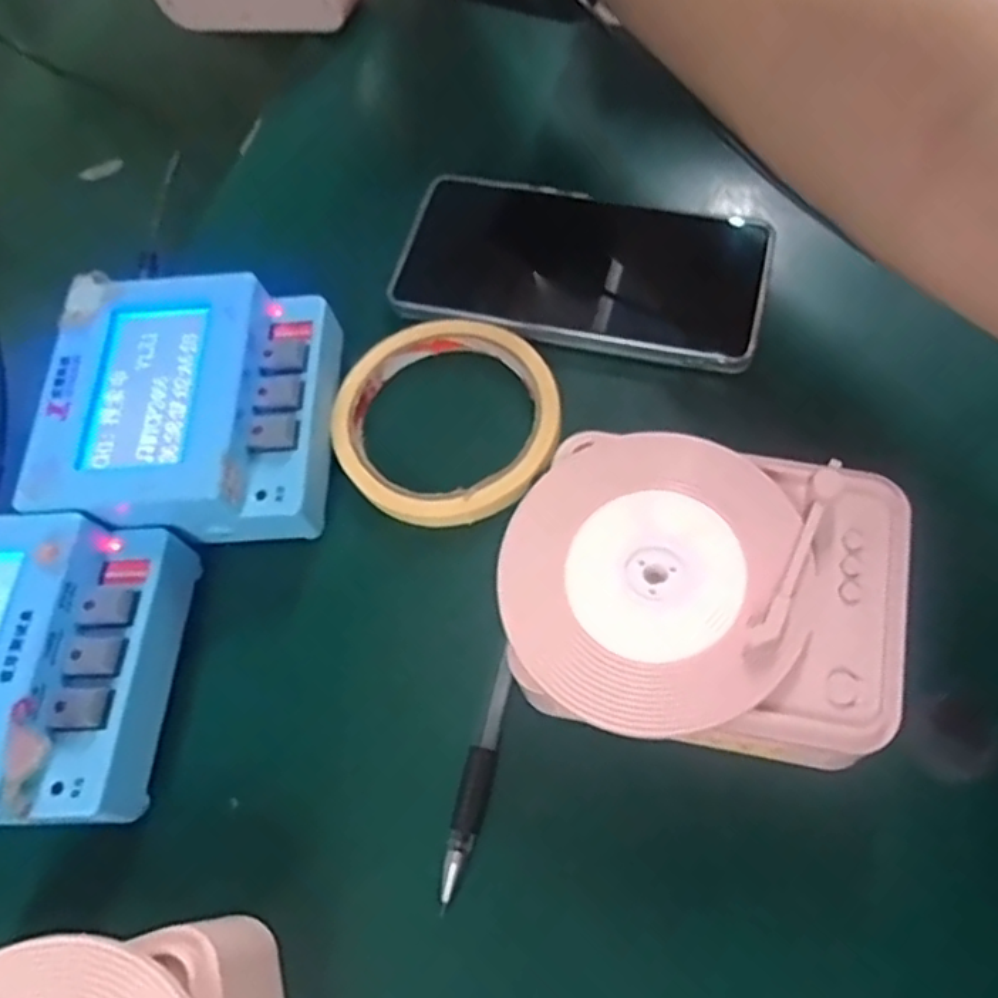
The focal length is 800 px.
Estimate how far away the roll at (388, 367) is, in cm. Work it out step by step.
Opposite edges: (330, 424), (562, 424)
Physical size ≈ 9.7 cm
Size in pixels = 562 - 330 = 232 px
Depth = focal length × physical size / size in pixels = 800 × 9.7 / 232 = 33.4 cm
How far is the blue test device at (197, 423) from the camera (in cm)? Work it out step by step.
Opposite edges: (36, 409), (332, 407)
Physical size ≈ 11.9 cm
Size in pixels = √((332 - 36)² + (409 - 407)²) = 296 px
Depth = focal length × physical size / size in pixels = 800 × 11.9 / 296 = 32.2 cm
